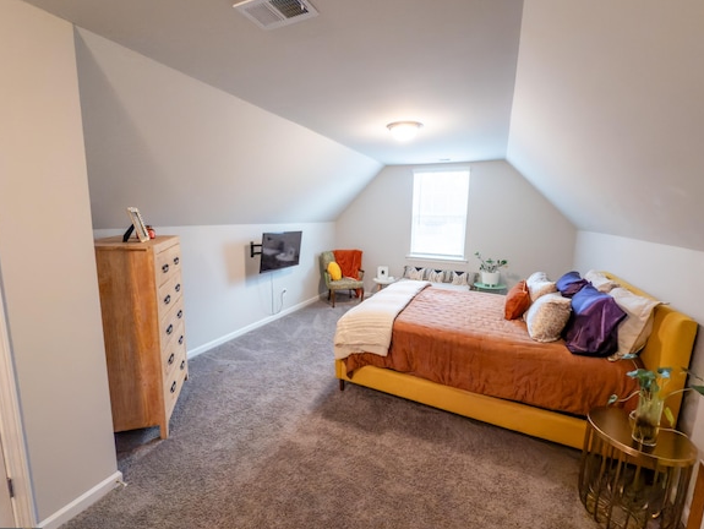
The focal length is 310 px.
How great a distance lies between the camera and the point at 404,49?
1694 mm

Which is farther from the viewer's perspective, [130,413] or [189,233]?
[189,233]

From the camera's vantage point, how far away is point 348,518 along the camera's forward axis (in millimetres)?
1605

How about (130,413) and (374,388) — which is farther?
(374,388)

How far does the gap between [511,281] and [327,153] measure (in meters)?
3.49

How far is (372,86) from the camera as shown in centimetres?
216

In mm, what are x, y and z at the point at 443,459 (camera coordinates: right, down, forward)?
(593, 1266, 2025)

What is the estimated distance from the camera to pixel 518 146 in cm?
342

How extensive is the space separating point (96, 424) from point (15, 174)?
131 cm

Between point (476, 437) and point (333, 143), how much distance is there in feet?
10.7

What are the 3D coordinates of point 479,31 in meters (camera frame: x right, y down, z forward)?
(0.63, -1.15, 1.53)

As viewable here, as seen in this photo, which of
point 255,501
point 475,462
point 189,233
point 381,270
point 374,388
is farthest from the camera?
point 381,270

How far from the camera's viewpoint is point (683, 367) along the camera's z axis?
1673mm

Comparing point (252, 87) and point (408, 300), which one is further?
point (408, 300)

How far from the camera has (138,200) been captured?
8.34 ft

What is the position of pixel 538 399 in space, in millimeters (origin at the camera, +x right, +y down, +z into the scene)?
(1239, 902, 2092)

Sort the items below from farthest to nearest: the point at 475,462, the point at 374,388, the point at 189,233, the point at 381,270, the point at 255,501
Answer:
the point at 381,270 > the point at 189,233 > the point at 374,388 > the point at 475,462 > the point at 255,501

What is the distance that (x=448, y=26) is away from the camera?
1.50m

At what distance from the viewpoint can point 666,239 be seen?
208cm

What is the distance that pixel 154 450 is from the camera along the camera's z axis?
2035mm

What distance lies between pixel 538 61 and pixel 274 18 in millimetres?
1344

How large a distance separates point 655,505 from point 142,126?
377cm

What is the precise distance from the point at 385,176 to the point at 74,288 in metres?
4.86
